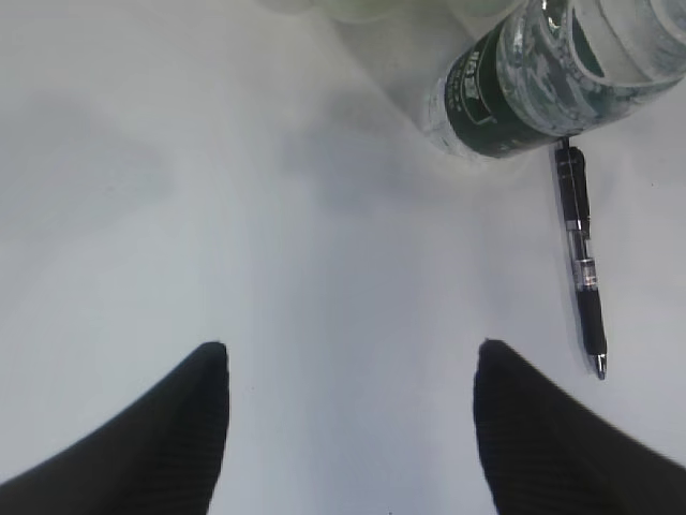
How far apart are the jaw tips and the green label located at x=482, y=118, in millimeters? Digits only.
162

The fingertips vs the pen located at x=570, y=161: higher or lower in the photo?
lower

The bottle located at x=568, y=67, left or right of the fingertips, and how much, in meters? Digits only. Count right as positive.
0.076

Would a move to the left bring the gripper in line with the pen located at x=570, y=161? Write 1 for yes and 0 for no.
0

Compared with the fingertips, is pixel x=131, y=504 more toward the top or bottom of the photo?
bottom

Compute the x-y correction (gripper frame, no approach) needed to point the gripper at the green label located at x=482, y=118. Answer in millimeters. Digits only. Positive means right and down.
(61, -38)

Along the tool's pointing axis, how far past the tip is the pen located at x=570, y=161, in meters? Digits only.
0.202

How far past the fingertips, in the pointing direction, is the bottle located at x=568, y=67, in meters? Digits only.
0.094

